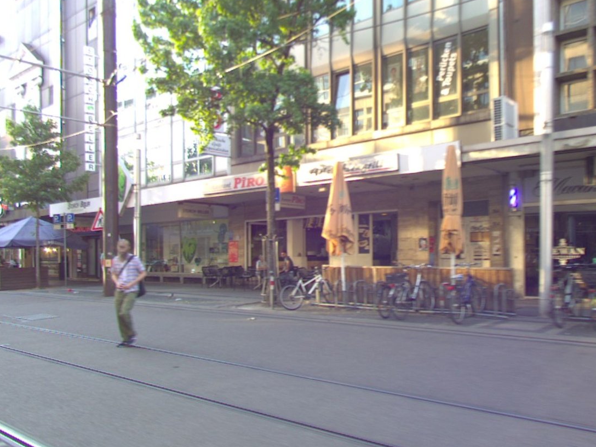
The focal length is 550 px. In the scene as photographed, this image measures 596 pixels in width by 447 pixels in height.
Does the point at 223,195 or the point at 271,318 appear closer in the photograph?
the point at 271,318

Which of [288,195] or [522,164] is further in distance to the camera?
[288,195]

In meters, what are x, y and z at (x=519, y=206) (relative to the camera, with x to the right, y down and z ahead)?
(5.91, -0.46, 14.13)

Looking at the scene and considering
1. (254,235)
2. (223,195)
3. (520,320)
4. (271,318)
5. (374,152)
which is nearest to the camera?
(520,320)

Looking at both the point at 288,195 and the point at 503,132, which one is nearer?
the point at 503,132

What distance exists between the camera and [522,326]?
31.6ft

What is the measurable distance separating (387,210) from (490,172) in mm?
3803

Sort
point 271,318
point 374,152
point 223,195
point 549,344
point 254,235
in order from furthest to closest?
point 254,235 > point 223,195 > point 374,152 > point 271,318 > point 549,344

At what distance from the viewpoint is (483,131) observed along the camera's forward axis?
14773mm

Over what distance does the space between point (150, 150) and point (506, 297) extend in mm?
20626

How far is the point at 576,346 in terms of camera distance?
7.69 m

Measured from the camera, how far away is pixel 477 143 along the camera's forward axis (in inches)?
479

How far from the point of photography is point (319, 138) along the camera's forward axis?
20.2 metres

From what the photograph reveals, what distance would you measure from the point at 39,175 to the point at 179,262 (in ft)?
22.9

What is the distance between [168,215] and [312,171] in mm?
12346

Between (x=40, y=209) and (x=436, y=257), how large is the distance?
1896cm

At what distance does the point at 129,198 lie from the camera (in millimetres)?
23087

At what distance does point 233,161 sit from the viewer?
22.4 meters

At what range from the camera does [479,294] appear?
36.7 ft

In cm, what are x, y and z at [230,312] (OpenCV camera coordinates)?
(-167, 220, 1402)

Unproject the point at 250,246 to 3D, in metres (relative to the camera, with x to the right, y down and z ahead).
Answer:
(-1.84, 0.92, 21.94)

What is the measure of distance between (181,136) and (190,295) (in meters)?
8.88

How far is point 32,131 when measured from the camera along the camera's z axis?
84.4ft
